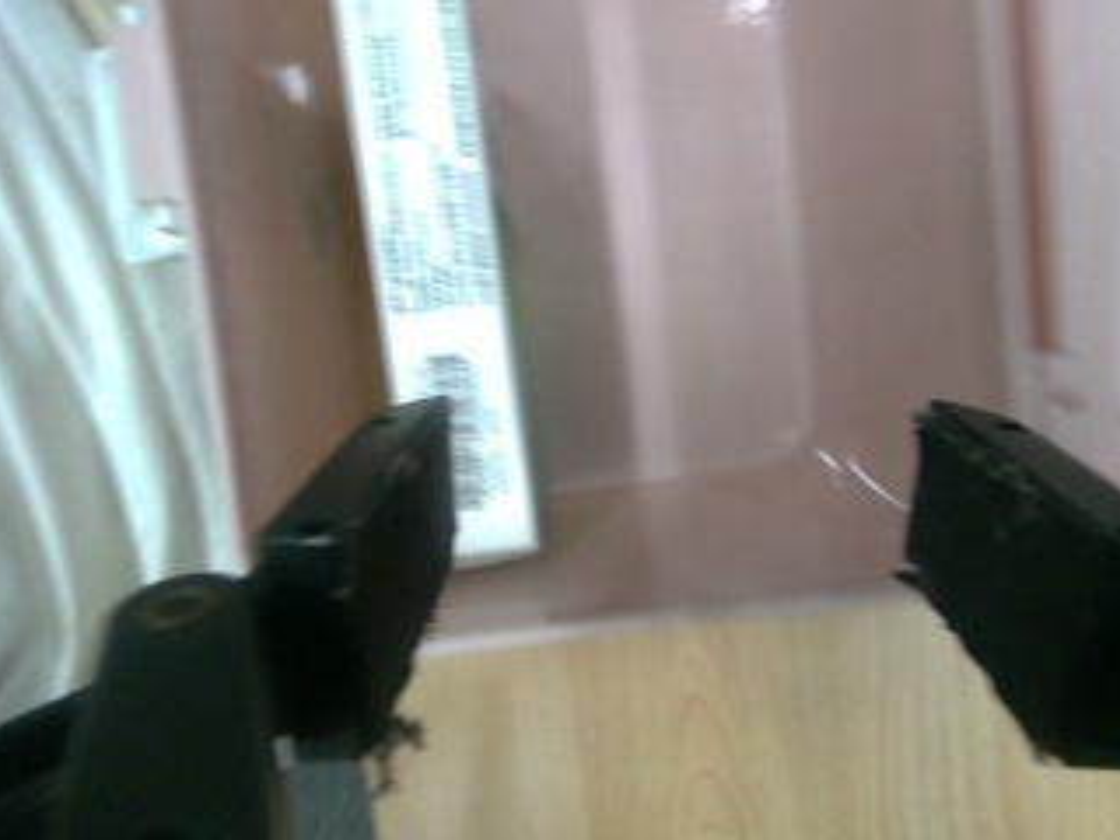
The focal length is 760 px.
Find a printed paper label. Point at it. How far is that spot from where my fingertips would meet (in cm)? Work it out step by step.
Where the fingertips would meet: pixel (668, 463), depth ≈ 11.2 cm
Printed paper label: pixel (432, 246), depth ≈ 17.4 cm
Forward = object depth - fingertip depth = 17.4 - 11.2 = 6.2 cm
Right of the fingertips ≈ -4.9 cm
Down from the fingertips ≈ -4.6 cm
Straight-line distance = sqrt(forward^2 + right^2 + down^2) = sqrt(6.2^2 + (-4.9)^2 + (-4.6)^2) = 9.1 cm
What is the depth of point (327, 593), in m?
0.069
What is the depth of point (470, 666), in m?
0.283
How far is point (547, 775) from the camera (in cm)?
28.8
